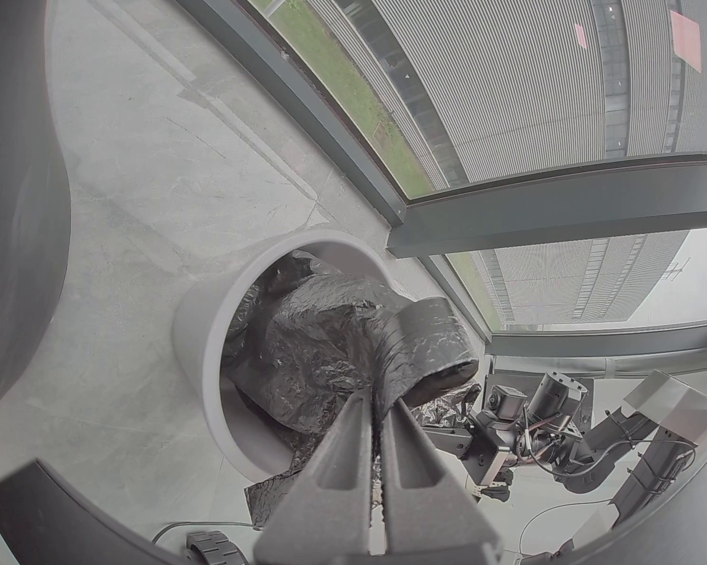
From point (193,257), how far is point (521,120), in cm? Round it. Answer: It's about 64 centimetres.
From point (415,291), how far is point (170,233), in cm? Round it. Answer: It's about 69 centimetres.
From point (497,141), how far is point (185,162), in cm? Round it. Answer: It's about 60 centimetres.
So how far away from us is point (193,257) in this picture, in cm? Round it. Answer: It's 30 centimetres away.
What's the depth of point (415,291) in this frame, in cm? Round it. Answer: Roughly 80 centimetres from the viewpoint.
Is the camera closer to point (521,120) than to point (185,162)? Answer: No
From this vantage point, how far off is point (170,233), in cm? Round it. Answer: 28 centimetres from the camera.
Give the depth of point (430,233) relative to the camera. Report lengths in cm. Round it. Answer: About 62 centimetres.
